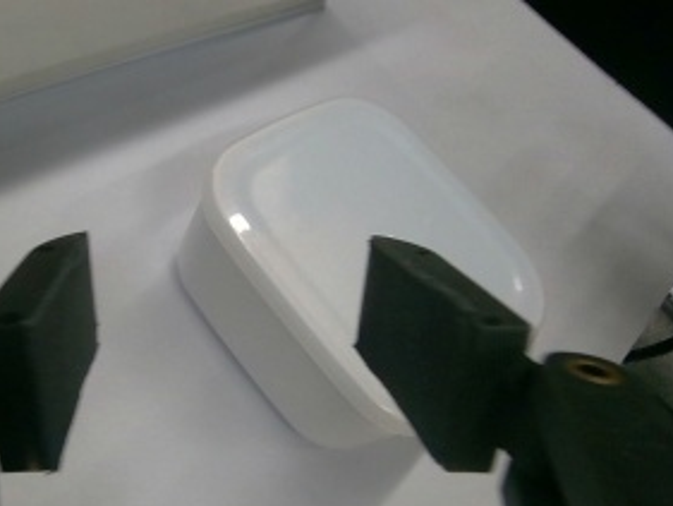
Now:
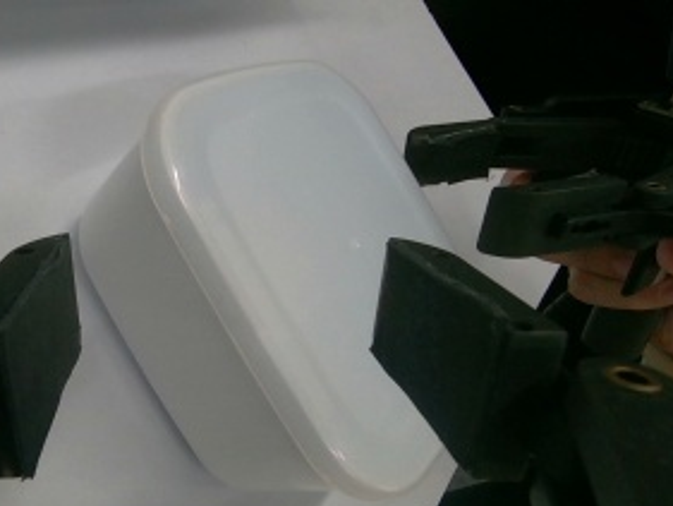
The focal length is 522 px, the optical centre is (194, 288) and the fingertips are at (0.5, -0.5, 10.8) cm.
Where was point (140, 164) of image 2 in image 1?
[203, 206]
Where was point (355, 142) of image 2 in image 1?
[392, 157]
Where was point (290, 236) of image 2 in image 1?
[329, 241]
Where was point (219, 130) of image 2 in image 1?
[259, 170]
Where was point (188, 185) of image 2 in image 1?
[237, 216]
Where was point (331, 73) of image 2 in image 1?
[364, 102]
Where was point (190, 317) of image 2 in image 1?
[258, 313]
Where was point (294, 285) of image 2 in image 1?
[334, 279]
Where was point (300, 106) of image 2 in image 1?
[334, 137]
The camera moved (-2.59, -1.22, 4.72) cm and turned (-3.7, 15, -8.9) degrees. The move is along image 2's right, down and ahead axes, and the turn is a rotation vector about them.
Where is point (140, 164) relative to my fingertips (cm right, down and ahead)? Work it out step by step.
In image 1: (203, 206)
Lens distortion: small
Without the rotation = (203, 206) rotated by (3.7, -15, 8.9) degrees = (80, 160)
Shift in x = 80 - 140 = -60 px
Pixels from centre = 80 - 194 = -114 px
Depth = (focal length × move right - pixels from centre × move ahead) / shift = (522 × (-2.59) - (-114) × 4.72) / (-60) = (-1351.98 - (-538.08)) / (-60) = -813.9 / (-60) = 13.6 cm
Right of the camera = (x - centre x) × depth / focal length = (140 - 194) × 13.6 / 522 = -1.4 cm
Down from the camera = (y - centre y) × depth / focal length = (164 - 288) × 13.6 / 522 = -3.2 cm
From the fingertips = (right, down, depth) - fingertips = (-1.4, -3.2, 13.6) - (0.5, -0.5, 10.8) = (-1.9, -2.7, 2.8) cm
Between the fingers? no
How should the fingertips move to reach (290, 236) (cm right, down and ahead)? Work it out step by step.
In image 1: (329, 241)
Lens distortion: small
Without the rotation = (329, 241) rotated by (3.7, -15, 8.9) degrees = (198, 219)
Shift in x = 198 - 290 = -92 px
Pixels from centre = 198 - 194 = 4 px
Depth = (focal length × move right - pixels from centre × move ahead) / shift = (522 × (-2.59) - 4 × 4.72) / (-92) = (-1351.98 - 18.88) / (-92) = -1370.86 / (-92) = 14.9 cm
Right of the camera = (x - centre x) × depth / focal length = (290 - 194) × 14.9 / 522 = 2.7 cm
Down from the camera = (y - centre y) × depth / focal length = (236 - 288) × 14.9 / 522 = -1.5 cm
From the fingertips = (right, down, depth) - fingertips = (2.7, -1.5, 14.9) - (0.5, -0.5, 10.8) = (2.2, -1.0, 4.1) cm
Between the fingers? no
